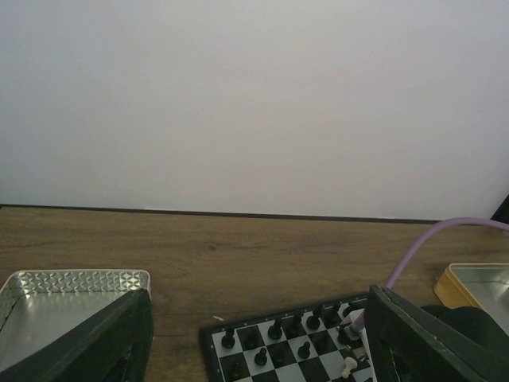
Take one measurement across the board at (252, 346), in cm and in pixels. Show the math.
True span: about 18.5 cm
Edges: (202, 351), (338, 340)
Apparent span = sqrt((338 - 202)^2 + (351 - 340)^2) = 136 px
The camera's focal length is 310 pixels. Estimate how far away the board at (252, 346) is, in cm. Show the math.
Depth = focal length * true span / apparent span = 310 * 18.5 / 136 = 42.2 cm
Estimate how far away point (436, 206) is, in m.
0.78
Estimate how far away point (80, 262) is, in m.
0.49
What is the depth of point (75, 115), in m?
0.52
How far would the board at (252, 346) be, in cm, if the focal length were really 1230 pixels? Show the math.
Depth = focal length * true span / apparent span = 1230 * 18.5 / 136 = 167.3 cm
